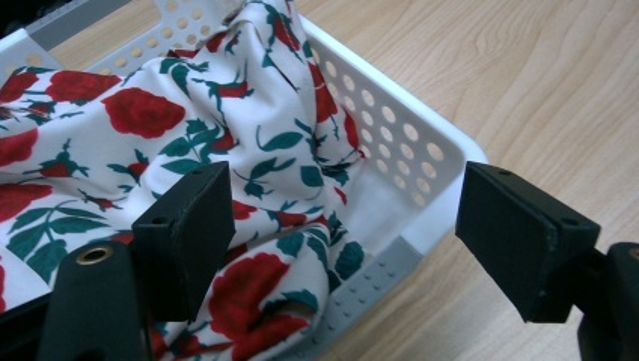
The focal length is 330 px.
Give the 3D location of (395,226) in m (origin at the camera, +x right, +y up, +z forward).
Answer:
(0.043, -0.026, 0.188)

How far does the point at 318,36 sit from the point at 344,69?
22 millimetres

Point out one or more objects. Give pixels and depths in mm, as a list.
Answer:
- white perforated basket (391, 128): 157 mm

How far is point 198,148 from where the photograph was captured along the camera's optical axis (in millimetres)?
150

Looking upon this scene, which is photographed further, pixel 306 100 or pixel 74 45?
pixel 74 45

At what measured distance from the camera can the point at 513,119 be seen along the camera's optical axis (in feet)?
0.688

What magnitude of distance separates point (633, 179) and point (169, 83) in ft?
0.828

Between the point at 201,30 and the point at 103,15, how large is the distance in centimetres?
7.0

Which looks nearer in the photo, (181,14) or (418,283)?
(418,283)

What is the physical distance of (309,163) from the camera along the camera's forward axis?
0.463 feet

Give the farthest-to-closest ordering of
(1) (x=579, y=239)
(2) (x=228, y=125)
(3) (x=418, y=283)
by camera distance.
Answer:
1. (3) (x=418, y=283)
2. (2) (x=228, y=125)
3. (1) (x=579, y=239)

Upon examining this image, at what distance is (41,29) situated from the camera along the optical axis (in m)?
0.210

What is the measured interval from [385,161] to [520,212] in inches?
4.38

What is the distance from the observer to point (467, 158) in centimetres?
12.1

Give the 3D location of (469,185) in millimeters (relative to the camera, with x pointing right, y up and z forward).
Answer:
(43, -1, 94)

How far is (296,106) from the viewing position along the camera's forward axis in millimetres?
140

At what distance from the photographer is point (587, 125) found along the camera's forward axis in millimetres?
200

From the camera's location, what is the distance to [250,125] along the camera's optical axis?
137mm
